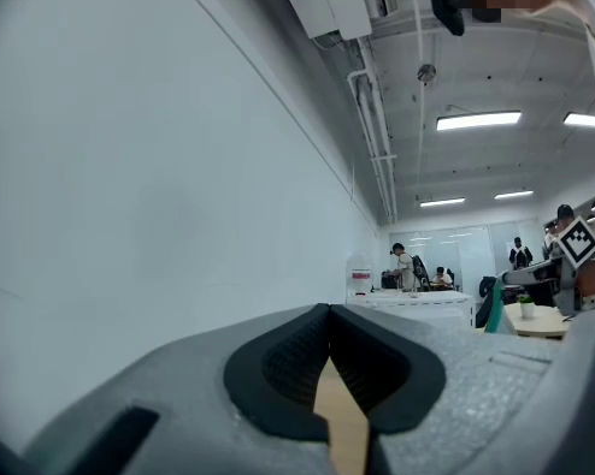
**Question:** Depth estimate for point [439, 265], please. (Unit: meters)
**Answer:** That's 4.10 m.

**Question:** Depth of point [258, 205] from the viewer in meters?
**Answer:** Around 0.83 m.

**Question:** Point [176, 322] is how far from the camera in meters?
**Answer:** The camera is 0.49 m from point [176, 322].

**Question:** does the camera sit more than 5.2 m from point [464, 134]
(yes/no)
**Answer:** no

